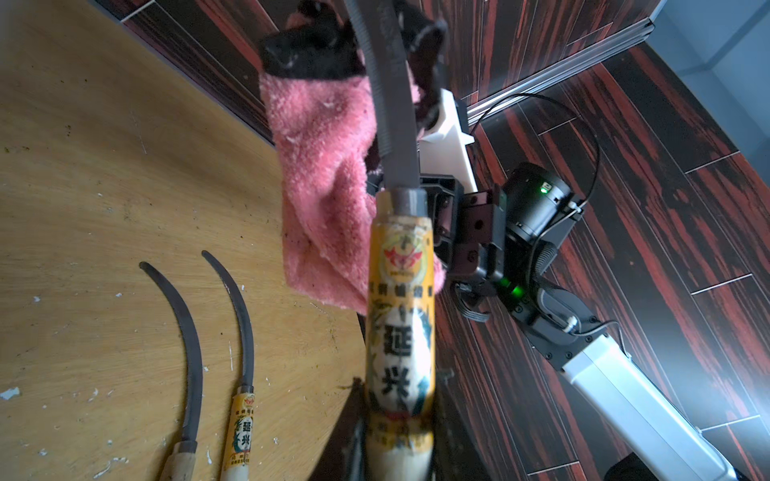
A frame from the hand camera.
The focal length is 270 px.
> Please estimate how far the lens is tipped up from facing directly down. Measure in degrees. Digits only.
78
